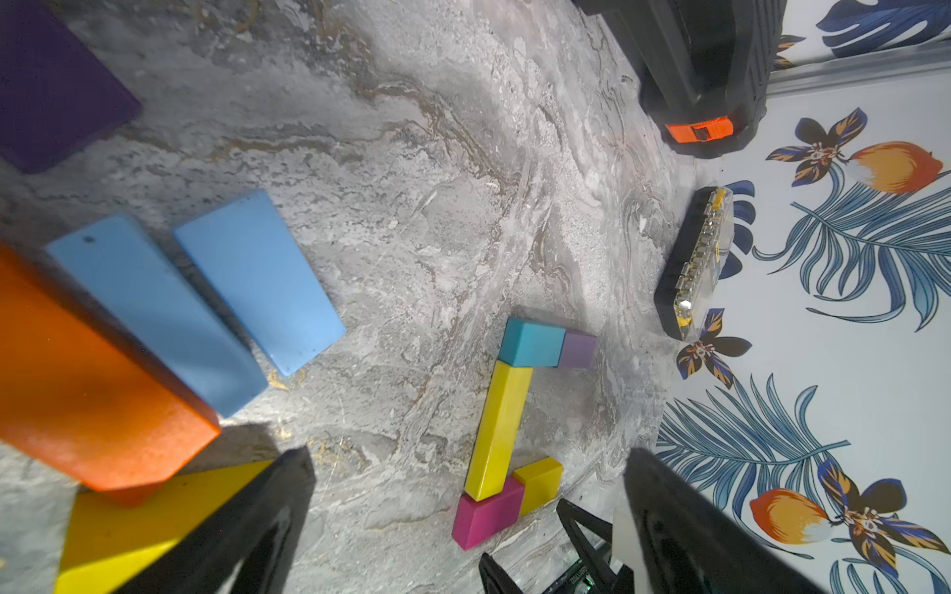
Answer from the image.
left or right for the short yellow block at pixel 540,475
Reply in plain English. Looks like right.
left or right for the long yellow block at pixel 510,378
Reply in plain English. Looks like right.
left or right for the magenta block at pixel 487,516
Reply in plain English. Looks like right.
left or right for the teal block at pixel 533,341
Reply in plain English. Looks like right.
Up or down from the gripper's aim in the wrist cam: how far to the short yellow block at pixel 540,475, in millimeters? Reply in plain English. The short yellow block at pixel 540,475 is 176 mm down.
gripper cam: up or down to line up with the magenta block at pixel 487,516? Reply in plain English. In the picture, down.
Find the distance between the magenta block at pixel 487,516 and the camera. (Unit: millimeters) Reply in plain English. Roughly 236 mm.
